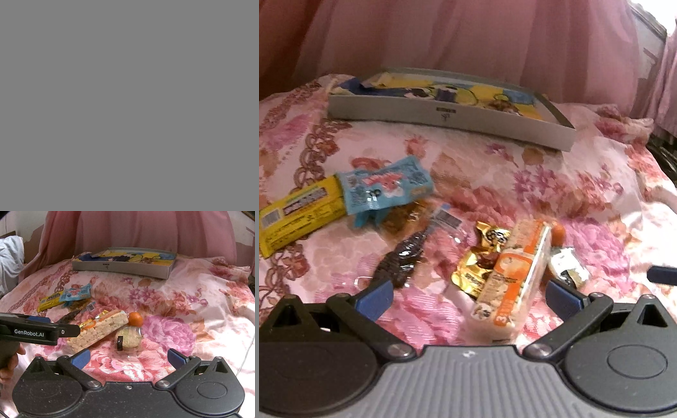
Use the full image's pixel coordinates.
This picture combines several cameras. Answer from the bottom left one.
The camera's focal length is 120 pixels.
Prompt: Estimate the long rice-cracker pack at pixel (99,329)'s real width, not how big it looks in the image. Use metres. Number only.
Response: 0.038

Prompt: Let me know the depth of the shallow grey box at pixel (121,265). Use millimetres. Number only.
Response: 303

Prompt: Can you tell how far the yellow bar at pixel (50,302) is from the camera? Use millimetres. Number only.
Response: 301

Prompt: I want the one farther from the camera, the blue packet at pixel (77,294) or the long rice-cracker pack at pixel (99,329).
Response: blue packet

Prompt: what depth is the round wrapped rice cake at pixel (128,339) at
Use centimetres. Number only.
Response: 20.8

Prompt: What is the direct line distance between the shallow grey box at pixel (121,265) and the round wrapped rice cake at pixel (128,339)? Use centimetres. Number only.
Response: 21.0

